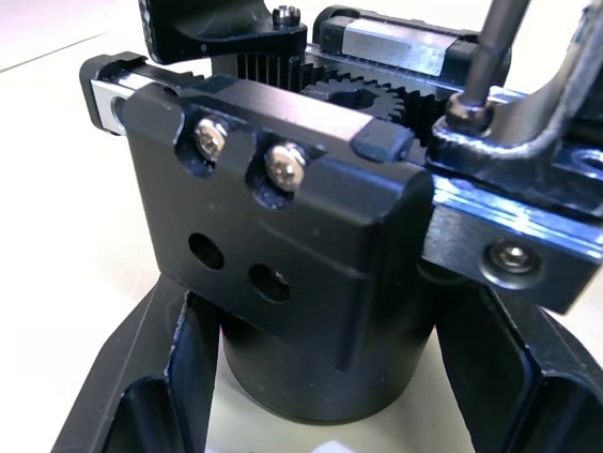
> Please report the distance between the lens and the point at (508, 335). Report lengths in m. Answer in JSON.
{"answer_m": 0.063}
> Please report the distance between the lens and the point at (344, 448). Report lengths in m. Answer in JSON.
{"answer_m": 0.083}
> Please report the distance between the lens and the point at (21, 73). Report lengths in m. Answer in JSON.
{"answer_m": 0.215}
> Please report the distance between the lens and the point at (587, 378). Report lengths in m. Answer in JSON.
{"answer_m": 0.057}
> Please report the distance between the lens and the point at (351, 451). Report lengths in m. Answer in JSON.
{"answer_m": 0.083}
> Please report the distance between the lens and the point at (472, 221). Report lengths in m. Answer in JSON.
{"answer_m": 0.049}
